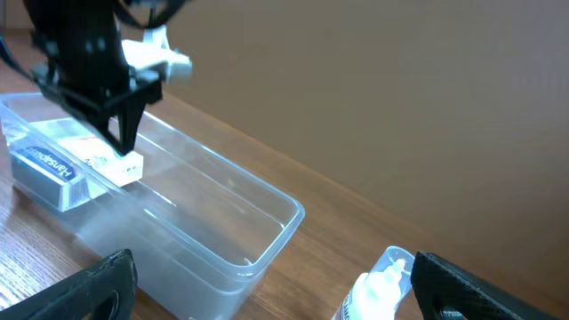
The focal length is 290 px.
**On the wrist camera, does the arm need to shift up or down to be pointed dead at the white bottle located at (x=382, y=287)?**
down

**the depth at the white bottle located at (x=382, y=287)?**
about 220 millimetres

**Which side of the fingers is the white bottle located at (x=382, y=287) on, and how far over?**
right 77 millimetres

